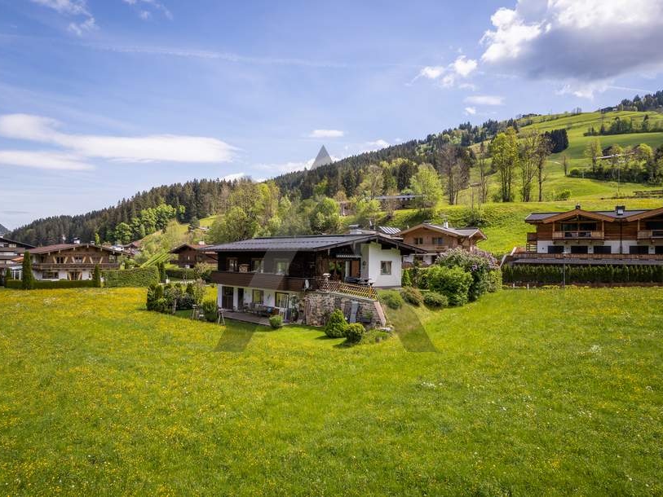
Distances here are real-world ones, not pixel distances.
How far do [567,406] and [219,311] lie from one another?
2548 cm

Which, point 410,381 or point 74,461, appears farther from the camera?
point 410,381

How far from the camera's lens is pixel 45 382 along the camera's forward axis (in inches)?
603

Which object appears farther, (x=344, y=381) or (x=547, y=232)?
(x=547, y=232)

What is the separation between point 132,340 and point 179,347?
393 cm

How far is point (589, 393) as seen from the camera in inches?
496

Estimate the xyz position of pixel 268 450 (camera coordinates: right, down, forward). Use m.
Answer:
(-1.85, 5.96, 10.73)

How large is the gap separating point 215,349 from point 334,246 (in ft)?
36.9

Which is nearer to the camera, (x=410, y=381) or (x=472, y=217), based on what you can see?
(x=410, y=381)

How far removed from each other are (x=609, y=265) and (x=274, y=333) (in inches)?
1600

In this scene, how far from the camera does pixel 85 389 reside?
1463cm

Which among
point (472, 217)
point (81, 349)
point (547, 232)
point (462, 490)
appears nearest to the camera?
point (462, 490)

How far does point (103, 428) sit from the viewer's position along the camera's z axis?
11804 millimetres

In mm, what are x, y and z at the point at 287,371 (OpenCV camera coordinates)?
(-2038, 5695, 16820)

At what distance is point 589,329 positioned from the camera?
61.6 feet

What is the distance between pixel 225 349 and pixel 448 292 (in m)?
18.6

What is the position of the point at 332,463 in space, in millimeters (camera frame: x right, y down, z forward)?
(14, 5883, 10021)

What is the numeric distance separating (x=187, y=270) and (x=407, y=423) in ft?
205

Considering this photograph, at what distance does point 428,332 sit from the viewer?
2294 cm

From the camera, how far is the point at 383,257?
31447mm

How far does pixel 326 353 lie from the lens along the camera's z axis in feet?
63.9

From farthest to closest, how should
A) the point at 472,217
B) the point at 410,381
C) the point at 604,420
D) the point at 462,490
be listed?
the point at 472,217 > the point at 410,381 > the point at 604,420 > the point at 462,490

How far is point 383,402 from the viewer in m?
13.2
